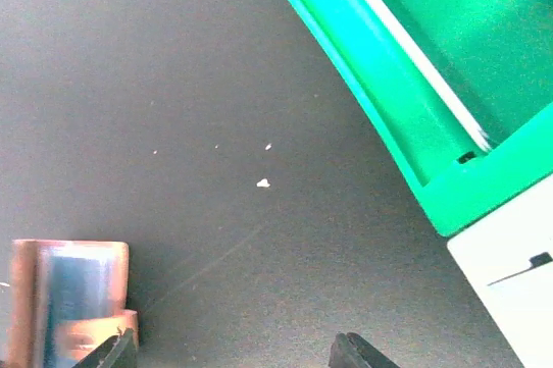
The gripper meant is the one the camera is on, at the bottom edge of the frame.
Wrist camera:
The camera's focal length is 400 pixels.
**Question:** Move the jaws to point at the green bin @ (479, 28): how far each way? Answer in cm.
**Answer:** right by 8.6 / up by 7.1

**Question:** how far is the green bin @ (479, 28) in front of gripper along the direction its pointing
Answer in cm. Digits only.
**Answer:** 8.4

